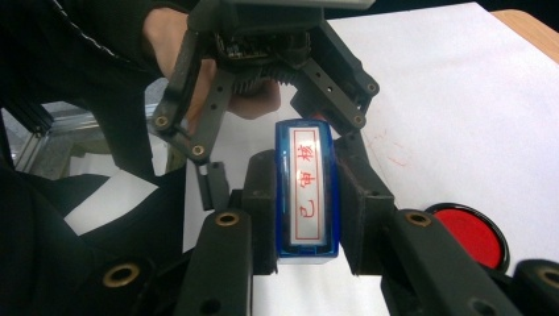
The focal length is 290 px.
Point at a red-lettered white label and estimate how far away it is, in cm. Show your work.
Position in the image: (305, 159)
Edge pixels: (306, 128), (307, 244)
Span in the image = √((307 − 306)² + (244 − 128)²) = 116 px
Real span ≈ 3.7 cm
Distance = focal length × real span ÷ span in the image = 290 × 3.7 ÷ 116 = 9.2 cm
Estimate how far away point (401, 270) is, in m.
0.067
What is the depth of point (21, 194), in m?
0.249
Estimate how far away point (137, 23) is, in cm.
21.9
